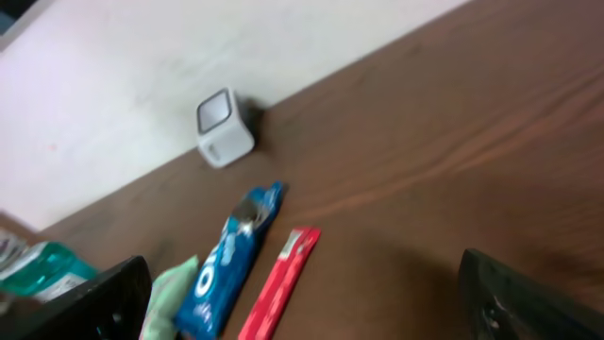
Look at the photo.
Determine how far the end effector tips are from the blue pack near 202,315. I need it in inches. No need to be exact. Around 9 inches
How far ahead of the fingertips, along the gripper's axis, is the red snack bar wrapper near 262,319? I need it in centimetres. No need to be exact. Around 11 centimetres
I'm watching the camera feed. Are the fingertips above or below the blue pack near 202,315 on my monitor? Above
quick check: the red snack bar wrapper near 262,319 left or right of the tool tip Left
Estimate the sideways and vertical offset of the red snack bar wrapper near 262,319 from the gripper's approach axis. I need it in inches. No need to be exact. 1 inch to the left; 6 inches down
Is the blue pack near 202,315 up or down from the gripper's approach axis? Down
